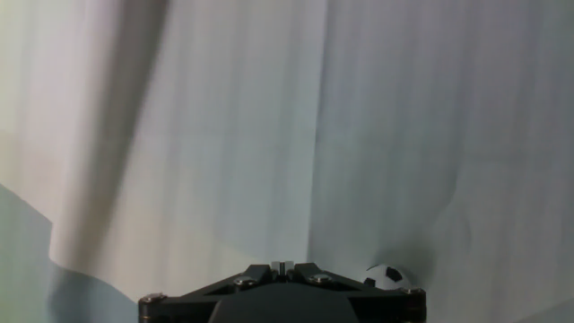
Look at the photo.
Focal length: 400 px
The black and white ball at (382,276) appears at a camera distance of 27.3 centimetres.
